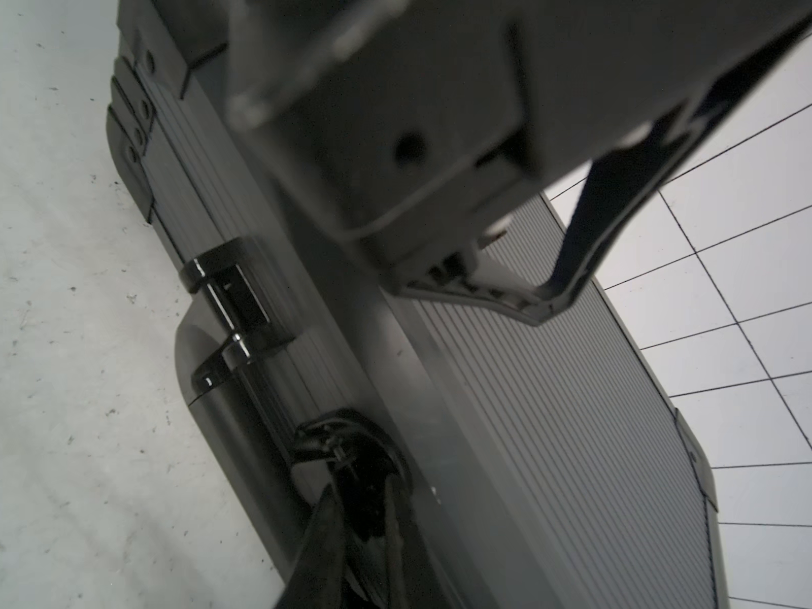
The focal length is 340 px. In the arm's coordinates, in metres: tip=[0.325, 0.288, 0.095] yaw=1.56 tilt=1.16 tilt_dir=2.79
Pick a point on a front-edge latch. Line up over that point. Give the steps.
Front-edge latch: pixel (342, 436)
Spot straight below the gripper: (367, 498)
Offset right in the image ≈ -0.011 m
Offset up in the image ≈ 0.013 m
Image right, in the arm's axes = (cos(yaw), sin(yaw)) = (cos(1.56), sin(1.56)) = (0.011, 1.000)
Image up, in the arm's axes = (-sin(yaw), cos(yaw)) = (-1.000, 0.011)
Move = offset right · image right + offset up · image up = -0.011 · (0.011, 1.000) + 0.013 · (-1.000, 0.011) = (-0.013, -0.011) m
Goal = tip + move = (0.325, 0.288) + (-0.013, -0.011) = (0.312, 0.277) m
Length of the move = √((-0.013)² + (-0.011)²) = 0.017 m
Lined up already (within 0.02 m)? 0.017 < 0.02, so yes
